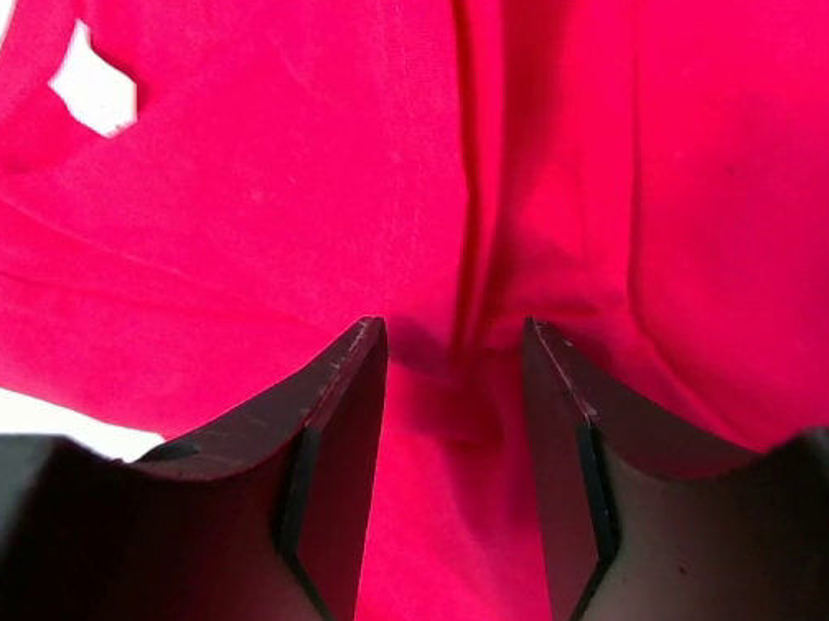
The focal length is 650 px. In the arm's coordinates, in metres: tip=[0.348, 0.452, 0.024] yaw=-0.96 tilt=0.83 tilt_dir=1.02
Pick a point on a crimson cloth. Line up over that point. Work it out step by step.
Crimson cloth: at (645, 98)
Where the gripper would land: (450, 330)
Gap right in the image ≈ 0.041 m
Gap up in the image ≈ 0.051 m
Image right, in the arm's axes = (cos(yaw), sin(yaw)) = (cos(-0.96), sin(-0.96)) = (0.574, -0.819)
Image up, in the arm's axes = (-sin(yaw), cos(yaw)) = (0.819, 0.574)
Move = gap right × image right + gap up × image up = 0.041 × (0.574, -0.819) + 0.051 × (0.819, 0.574) = (0.065, -0.004) m
Goal = tip + move = (0.348, 0.452) + (0.065, -0.004) = (0.413, 0.448) m
Distance to move = √(0.065² + (-0.004)²) = 0.065 m
Lined up already (within 0.02 m)? 0.065 ≥ 0.02, so no
